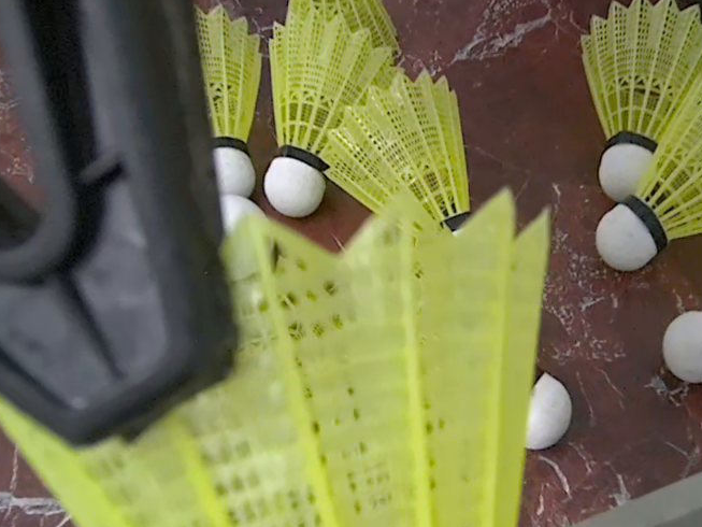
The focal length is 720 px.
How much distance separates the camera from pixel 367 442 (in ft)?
0.233

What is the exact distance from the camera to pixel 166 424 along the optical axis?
0.069 m

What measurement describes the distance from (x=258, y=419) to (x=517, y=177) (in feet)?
0.966

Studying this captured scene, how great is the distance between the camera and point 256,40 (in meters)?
0.377

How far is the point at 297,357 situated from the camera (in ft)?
0.226

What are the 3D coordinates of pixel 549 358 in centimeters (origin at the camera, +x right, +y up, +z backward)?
(8.1, -3.6, -27.9)

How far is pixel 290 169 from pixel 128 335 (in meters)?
0.273

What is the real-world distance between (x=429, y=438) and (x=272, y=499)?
16 millimetres

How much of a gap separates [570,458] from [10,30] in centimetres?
23.3

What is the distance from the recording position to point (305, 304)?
0.069 meters

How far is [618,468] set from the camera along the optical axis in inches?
9.66

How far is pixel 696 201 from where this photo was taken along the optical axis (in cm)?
28.2

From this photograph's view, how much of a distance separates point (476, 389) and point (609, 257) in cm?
23.8

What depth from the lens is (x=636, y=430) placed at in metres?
0.253

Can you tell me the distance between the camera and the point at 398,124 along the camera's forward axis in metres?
0.306

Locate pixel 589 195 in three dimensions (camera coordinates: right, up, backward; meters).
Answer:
(0.113, 0.029, -0.330)

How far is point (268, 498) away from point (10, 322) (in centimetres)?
2.6

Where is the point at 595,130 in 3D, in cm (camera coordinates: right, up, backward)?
(12.4, 6.1, -35.7)
